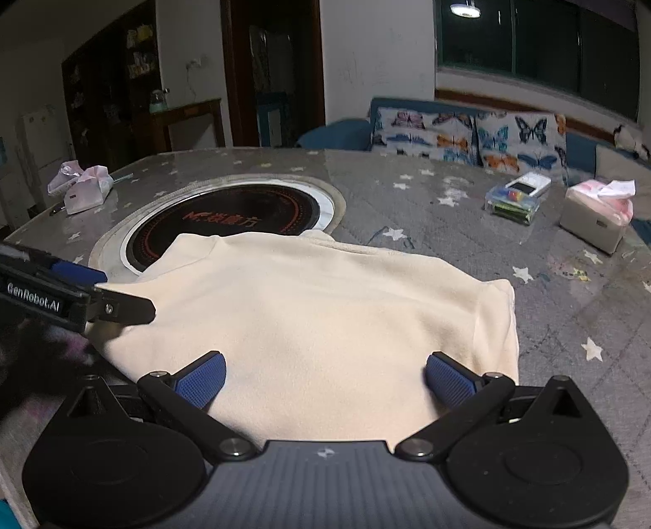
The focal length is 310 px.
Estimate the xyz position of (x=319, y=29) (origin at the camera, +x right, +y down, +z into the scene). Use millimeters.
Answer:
(-42, -1662, 1731)

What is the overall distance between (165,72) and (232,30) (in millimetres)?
824

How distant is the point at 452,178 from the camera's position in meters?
0.441

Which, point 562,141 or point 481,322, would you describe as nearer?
point 481,322

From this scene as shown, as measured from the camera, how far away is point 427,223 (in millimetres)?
308

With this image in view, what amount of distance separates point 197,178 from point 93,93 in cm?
408.8

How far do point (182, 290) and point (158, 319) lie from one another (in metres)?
0.035

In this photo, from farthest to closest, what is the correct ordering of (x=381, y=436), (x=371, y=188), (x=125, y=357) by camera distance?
(x=371, y=188) > (x=125, y=357) > (x=381, y=436)

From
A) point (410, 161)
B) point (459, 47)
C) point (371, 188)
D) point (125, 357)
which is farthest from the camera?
point (459, 47)

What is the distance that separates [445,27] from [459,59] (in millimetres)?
319

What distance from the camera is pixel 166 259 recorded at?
0.234 metres

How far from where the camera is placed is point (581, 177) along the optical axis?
1.426 m

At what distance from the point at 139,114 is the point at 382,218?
11.387 ft

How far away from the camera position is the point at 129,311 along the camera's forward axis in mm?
157

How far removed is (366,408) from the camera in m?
0.115

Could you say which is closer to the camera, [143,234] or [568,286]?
[568,286]

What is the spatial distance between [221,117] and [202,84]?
0.379 metres

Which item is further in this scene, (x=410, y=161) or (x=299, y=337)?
(x=410, y=161)

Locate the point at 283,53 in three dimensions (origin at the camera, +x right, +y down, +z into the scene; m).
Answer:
(-0.535, -2.760, 3.337)

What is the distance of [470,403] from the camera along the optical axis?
6.9 cm

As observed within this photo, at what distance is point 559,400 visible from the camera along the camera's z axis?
2.46 inches

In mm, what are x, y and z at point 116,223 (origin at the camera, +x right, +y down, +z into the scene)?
(-300, -63, 371)

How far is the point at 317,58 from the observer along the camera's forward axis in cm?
186.4
